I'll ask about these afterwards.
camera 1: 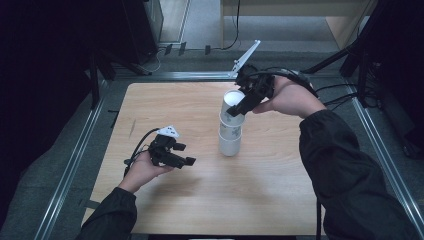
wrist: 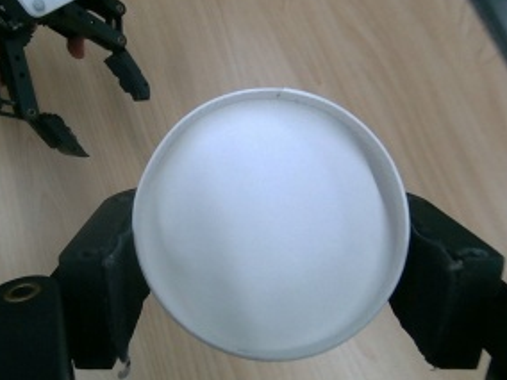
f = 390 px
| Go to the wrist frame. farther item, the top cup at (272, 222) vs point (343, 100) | Point (343, 100). |
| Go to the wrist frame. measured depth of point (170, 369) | 32 centimetres. |
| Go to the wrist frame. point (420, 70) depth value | 41 centimetres. |
